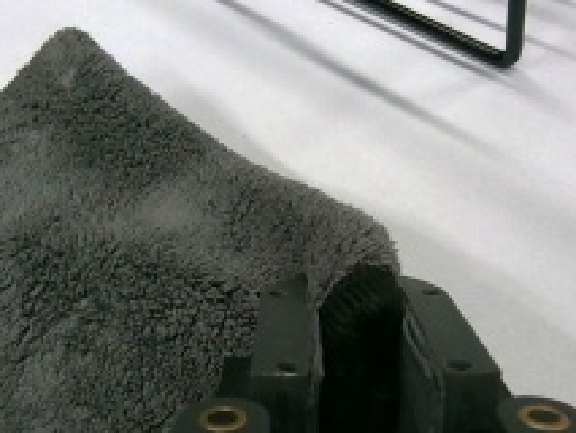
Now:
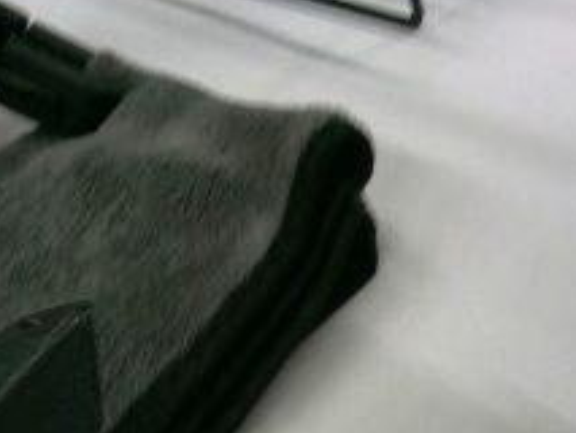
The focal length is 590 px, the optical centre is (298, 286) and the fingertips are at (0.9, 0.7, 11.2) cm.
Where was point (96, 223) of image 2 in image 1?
[45, 345]
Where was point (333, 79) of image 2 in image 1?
[388, 128]
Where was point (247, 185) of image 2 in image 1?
[267, 322]
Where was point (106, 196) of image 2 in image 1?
[60, 302]
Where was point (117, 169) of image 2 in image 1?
[80, 257]
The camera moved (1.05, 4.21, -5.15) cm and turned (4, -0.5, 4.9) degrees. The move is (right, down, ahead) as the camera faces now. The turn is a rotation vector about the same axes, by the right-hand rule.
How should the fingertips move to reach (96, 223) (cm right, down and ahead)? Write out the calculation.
Match in image 1: (45, 345)
Lens distortion: small
Corrected for the turn = (45, 345) rotated by (-4, 0.5, -4.9) degrees = (56, 408)
Shift in y = 408 − 223 = 185 px
Pixels from centre = 408 − 286 = 122 px
Depth = (focal length × move down − pixels from centre × move ahead) ÷ shift = (590 × 4.21 − 122 × (-5.15)) ÷ 185 = (2483.9 − (-628.3)) ÷ 185 = 3112.2 ÷ 185 = 16.8 cm
Right of the camera = (x − centre x) × depth ÷ focal length = (96 − 298) × 16.8 ÷ 590 = -5.8 cm
Down from the camera = (y − centre y) × depth ÷ focal length = (223 − 286) × 16.8 ÷ 590 = -1.8 cm
From the fingertips = (right, down, depth) − fingertips = (-5.8, -1.8, 16.8) − (0.9, 0.7, 11.2) = (-6.7, -2.5, 5.6) cm
Would the fingertips close on that exact spot? no
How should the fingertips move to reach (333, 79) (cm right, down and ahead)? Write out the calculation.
Match in image 1: (388, 128)
Lens distortion: small
Corrected for the turn = (388, 128) rotated by (-4, 0.5, -4.9) degrees = (380, 164)
Shift in y = 164 − 79 = 85 px
Pixels from centre = 164 − 286 = -122 px
Depth = (focal length × move down − pixels from centre × move ahead) ÷ shift = (590 × 4.21 − (-122) × (-5.15)) ÷ 85 = (2483.9 − 628.3) ÷ 85 = 1855.6 ÷ 85 = 21.8 cm
Right of the camera = (x − centre x) × depth ÷ focal length = (333 − 298) × 21.8 ÷ 590 = 1.3 cm
Down from the camera = (y − centre y) × depth ÷ focal length = (79 − 286) × 21.8 ÷ 590 = -7.6 cm
From the fingertips = (right, down, depth) − fingertips = (1.3, -7.6, 21.8) − (0.9, 0.7, 11.2) = (0.4, -8.3, 10.6) cm
Would the fingertips close on that exact spot? no
